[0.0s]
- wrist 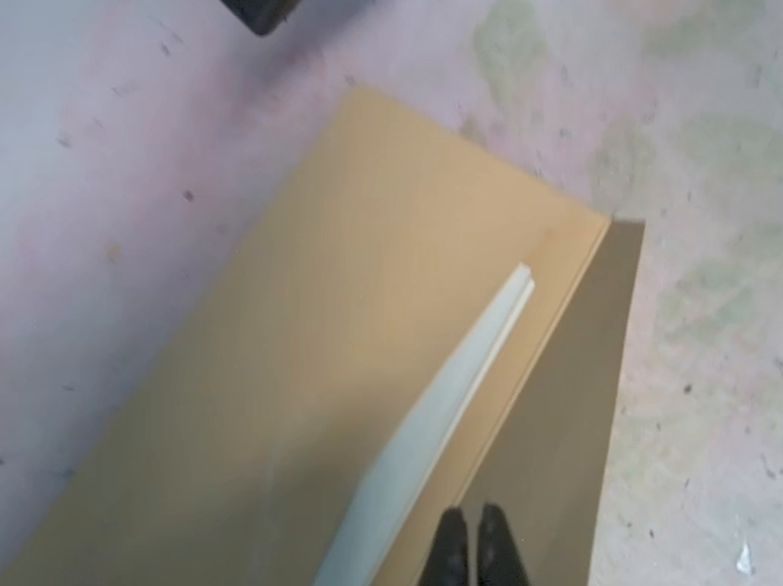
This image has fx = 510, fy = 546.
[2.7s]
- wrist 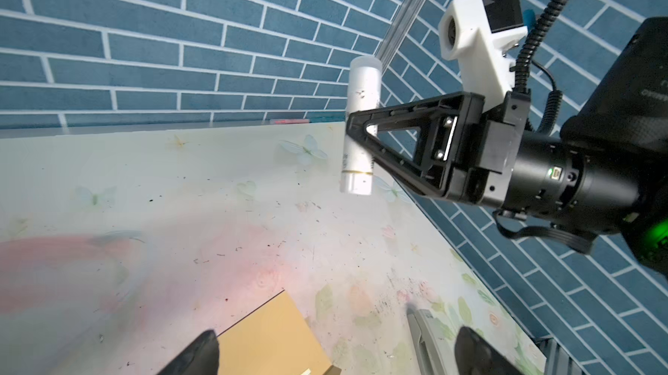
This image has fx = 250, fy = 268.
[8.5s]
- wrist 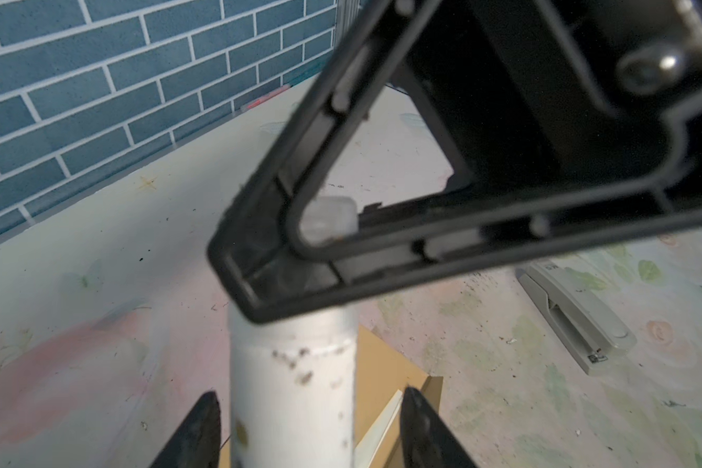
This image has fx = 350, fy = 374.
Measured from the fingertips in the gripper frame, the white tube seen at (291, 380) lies 0.2 centimeters left, 2.8 centimeters up and 1.5 centimeters back.
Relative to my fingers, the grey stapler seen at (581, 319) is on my right.
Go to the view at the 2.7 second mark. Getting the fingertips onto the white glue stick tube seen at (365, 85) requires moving 2.6 centimeters right, 7.1 centimeters up and 14.7 centimeters forward.
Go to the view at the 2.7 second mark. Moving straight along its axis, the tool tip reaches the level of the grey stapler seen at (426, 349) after 18.1 centimeters.
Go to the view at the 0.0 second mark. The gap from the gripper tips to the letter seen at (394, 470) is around 7.3 centimeters.
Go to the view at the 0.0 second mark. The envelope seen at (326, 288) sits 10.6 centimeters from the gripper's fingertips.
